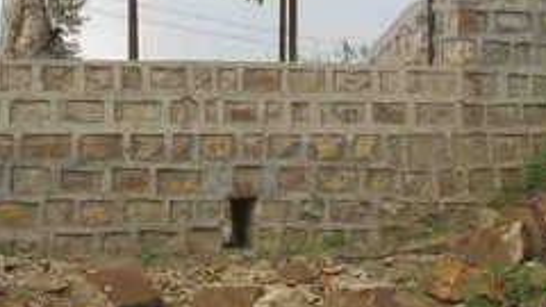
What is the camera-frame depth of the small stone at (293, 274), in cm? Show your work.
Edge pixels: (276, 274), (316, 274)
Physical size across the line of sight: about 27.9 cm
Size in pixels = 316 - 276 = 40 px
Focal length: about 1000 px
Depth = focal length * physical size / size in pixels = 1000 * 27.9 / 40 = 697.5 cm
